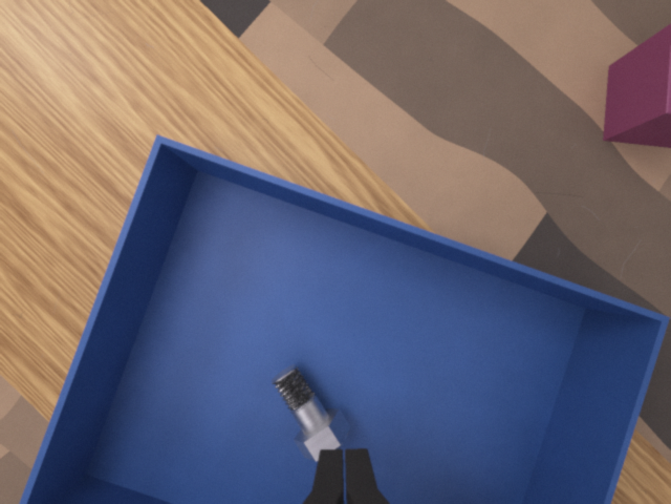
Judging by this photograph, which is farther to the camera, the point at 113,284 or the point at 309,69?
the point at 309,69

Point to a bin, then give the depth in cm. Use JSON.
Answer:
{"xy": [363, 339], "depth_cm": 22.7}

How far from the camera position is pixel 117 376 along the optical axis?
216 mm

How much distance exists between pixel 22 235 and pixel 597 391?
1.035 feet

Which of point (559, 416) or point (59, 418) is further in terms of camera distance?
point (559, 416)

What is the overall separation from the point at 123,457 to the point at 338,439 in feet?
0.39

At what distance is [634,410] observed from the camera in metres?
0.18

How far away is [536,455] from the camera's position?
0.750ft

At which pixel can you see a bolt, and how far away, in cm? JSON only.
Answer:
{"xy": [310, 415], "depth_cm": 20.5}

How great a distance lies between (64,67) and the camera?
228mm

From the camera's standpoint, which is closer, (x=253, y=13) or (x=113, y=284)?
(x=113, y=284)

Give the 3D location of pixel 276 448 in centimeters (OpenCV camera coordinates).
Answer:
(-3.3, 10.9, 22.4)

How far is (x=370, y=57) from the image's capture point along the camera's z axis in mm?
236

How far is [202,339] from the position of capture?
8.82 inches

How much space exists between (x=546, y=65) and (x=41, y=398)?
0.34m

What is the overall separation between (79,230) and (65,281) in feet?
0.10

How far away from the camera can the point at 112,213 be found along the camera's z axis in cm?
22.7

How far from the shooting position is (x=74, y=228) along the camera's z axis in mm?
226

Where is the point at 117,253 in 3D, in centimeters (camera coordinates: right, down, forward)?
(-9.3, 0.1, 17.3)
